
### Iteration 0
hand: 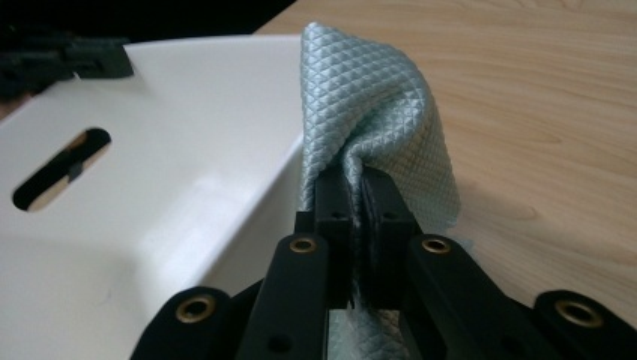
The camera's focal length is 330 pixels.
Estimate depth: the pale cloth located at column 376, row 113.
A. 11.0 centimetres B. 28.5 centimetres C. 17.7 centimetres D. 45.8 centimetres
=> A.

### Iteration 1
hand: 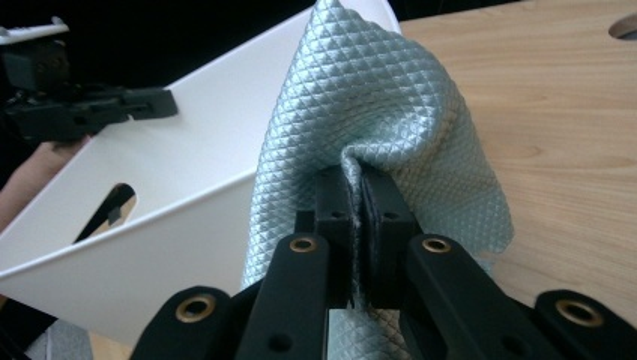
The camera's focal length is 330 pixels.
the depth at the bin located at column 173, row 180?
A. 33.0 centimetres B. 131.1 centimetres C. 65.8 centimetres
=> A.
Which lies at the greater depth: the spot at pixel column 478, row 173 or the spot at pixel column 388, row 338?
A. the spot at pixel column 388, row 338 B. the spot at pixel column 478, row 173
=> B.
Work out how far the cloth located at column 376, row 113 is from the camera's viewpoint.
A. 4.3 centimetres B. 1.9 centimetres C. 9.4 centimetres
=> C.

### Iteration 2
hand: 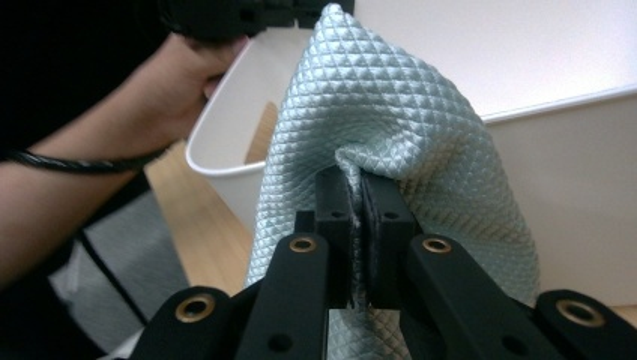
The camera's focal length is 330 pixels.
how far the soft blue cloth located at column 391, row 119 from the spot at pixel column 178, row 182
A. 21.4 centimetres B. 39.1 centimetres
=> B.
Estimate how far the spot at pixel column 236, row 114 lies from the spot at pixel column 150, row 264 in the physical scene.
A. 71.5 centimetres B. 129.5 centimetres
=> B.
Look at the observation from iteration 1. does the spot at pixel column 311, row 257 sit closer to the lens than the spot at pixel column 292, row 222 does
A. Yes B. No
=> A.
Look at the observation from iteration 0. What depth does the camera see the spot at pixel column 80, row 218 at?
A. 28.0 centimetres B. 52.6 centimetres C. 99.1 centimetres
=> A.
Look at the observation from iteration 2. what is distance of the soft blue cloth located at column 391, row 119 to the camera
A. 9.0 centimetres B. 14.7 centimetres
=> A.
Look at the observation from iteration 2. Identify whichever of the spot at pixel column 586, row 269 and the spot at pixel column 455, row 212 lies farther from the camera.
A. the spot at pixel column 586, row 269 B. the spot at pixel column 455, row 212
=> A.
